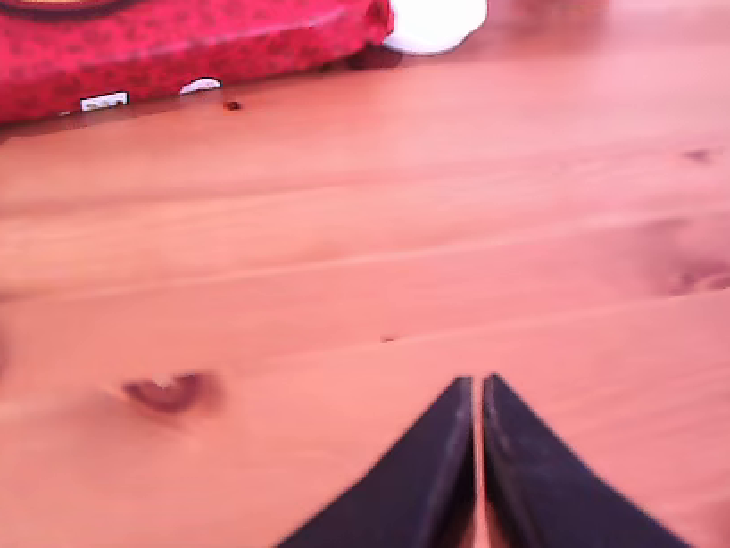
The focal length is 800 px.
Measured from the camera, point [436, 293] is 35 centimeters away.
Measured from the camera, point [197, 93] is 43 centimeters away.
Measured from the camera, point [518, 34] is 49 centimeters away.
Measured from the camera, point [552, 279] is 36 centimeters away.
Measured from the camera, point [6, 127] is 40 centimeters away.
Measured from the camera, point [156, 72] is 40 centimeters away.
